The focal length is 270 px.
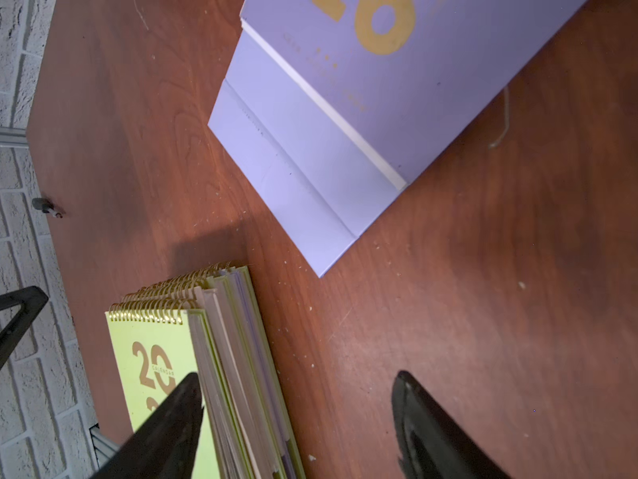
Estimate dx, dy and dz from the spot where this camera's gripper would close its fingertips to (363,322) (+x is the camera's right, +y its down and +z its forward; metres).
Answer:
(0.032, -0.002, 0.071)

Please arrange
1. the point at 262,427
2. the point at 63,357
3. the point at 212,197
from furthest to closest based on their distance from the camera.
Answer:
1. the point at 63,357
2. the point at 212,197
3. the point at 262,427

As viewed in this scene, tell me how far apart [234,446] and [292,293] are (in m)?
0.09

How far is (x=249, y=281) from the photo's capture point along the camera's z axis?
21.0 cm

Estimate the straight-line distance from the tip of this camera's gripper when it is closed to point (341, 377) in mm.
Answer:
95

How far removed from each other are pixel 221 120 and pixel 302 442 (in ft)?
0.79

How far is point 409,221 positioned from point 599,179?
0.07 meters

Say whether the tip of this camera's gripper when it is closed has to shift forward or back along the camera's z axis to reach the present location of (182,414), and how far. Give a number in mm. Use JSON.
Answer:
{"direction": "back", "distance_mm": 24}

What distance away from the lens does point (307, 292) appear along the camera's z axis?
0.19 m

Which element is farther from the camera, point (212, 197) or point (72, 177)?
point (72, 177)

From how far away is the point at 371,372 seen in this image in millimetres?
169

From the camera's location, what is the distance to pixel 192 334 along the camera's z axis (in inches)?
5.94

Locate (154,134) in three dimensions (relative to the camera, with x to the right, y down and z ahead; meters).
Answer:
(-0.169, -0.101, 0.263)

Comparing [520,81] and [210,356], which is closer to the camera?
[520,81]

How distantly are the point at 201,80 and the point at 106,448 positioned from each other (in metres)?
0.75

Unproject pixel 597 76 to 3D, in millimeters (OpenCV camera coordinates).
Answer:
(99, -54, 102)

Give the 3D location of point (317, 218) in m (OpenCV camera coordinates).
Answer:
(-0.002, -0.012, 0.168)

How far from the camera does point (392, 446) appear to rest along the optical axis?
0.556 ft

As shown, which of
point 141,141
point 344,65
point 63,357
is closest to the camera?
point 344,65

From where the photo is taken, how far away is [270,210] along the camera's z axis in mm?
193

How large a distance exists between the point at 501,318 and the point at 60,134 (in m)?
0.65

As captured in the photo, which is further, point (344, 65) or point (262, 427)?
point (262, 427)

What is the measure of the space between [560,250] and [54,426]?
957 millimetres

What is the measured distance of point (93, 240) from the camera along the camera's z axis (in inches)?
16.28

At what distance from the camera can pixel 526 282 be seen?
0.12 m

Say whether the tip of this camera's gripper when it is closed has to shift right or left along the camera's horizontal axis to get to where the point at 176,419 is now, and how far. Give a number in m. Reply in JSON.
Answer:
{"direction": "left", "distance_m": 0.032}

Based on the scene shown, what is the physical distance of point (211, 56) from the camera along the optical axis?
20.3cm
